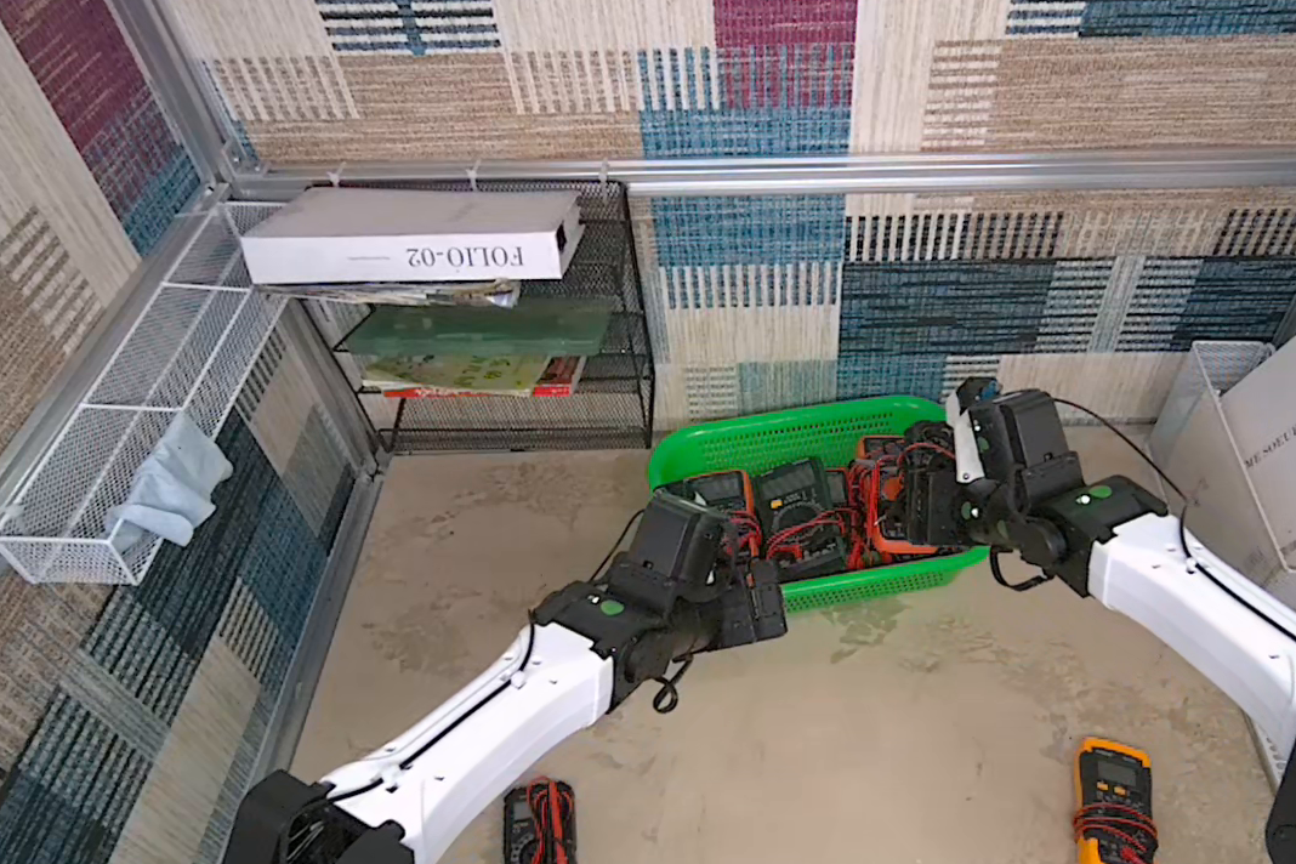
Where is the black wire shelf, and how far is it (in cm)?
(564, 361), 106.6 cm
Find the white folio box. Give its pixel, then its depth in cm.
(368, 234), 80.2 cm
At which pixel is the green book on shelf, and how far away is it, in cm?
(444, 327), 101.0 cm
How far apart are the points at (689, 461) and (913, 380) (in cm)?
32.5
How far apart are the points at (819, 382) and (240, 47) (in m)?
0.709
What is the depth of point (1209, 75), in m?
0.902
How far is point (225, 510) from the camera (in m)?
0.964
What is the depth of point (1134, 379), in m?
1.216
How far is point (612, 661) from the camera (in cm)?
58.7
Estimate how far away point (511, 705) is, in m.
0.532
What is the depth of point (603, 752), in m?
0.955
